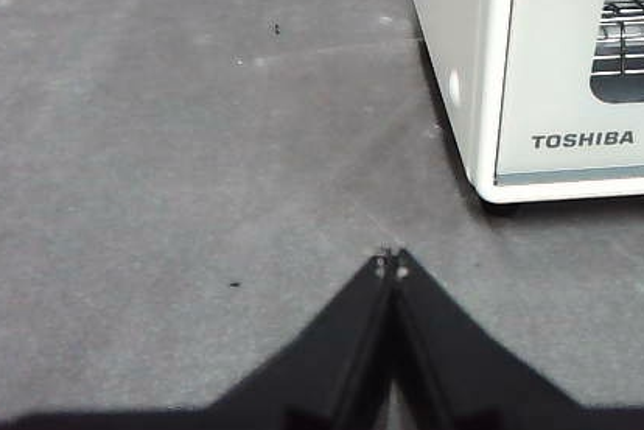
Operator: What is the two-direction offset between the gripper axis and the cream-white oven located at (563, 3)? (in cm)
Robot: Move 5.8 cm to the right and 2.7 cm up.
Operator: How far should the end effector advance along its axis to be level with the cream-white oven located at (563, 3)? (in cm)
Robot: 13.7 cm from the fingertips.
